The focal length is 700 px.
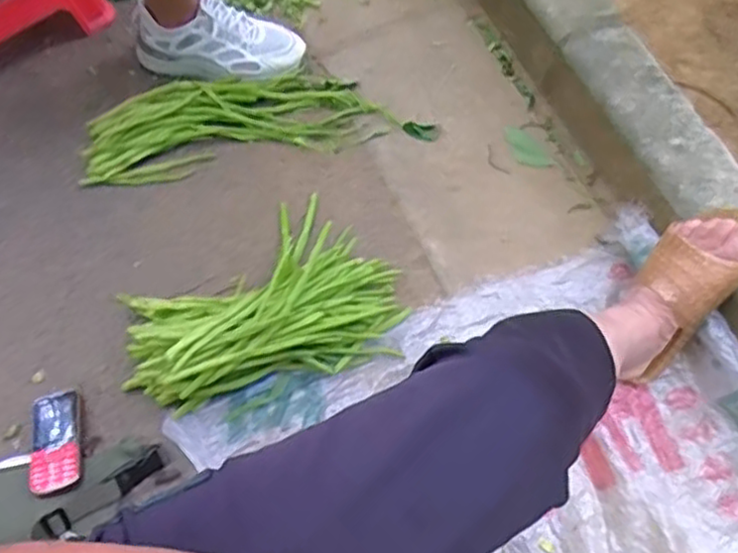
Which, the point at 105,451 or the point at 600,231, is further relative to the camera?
the point at 600,231

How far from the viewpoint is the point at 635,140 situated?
0.804 metres

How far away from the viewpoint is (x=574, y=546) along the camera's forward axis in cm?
74.9

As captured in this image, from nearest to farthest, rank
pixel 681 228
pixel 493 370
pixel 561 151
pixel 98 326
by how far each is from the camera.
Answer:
pixel 493 370, pixel 681 228, pixel 98 326, pixel 561 151

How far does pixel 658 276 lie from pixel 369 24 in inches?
21.29

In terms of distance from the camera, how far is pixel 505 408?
16.18 inches

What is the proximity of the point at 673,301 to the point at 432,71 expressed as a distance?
0.453 m

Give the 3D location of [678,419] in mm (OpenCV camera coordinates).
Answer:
(349, 161, 792)

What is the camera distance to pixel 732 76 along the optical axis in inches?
36.26

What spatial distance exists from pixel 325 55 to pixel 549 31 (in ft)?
0.993

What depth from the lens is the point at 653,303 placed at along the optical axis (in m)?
0.734

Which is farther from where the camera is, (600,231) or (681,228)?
(600,231)

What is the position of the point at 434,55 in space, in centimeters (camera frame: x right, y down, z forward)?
(9.2, -30.8, 98.3)

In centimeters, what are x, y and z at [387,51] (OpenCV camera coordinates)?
(2.6, -31.8, 99.2)

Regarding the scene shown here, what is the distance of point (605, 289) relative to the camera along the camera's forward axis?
851mm

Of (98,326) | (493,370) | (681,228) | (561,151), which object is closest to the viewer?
(493,370)

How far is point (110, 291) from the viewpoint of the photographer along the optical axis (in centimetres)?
84.0

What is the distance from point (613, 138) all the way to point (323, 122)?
36.7cm

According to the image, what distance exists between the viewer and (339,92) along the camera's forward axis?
0.948 meters

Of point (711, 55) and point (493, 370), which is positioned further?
point (711, 55)

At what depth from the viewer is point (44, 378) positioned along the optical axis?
32.15 inches

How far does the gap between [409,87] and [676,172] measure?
14.51 inches

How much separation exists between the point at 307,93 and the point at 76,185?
31.9cm
